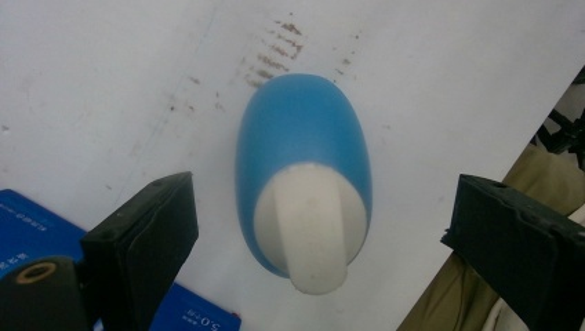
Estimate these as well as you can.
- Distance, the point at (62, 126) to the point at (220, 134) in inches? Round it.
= 6
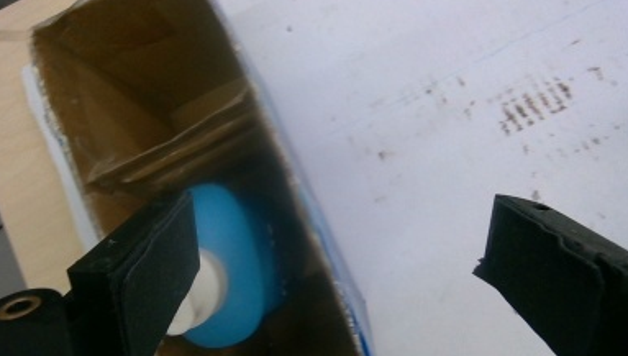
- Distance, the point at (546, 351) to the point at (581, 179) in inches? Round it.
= 6
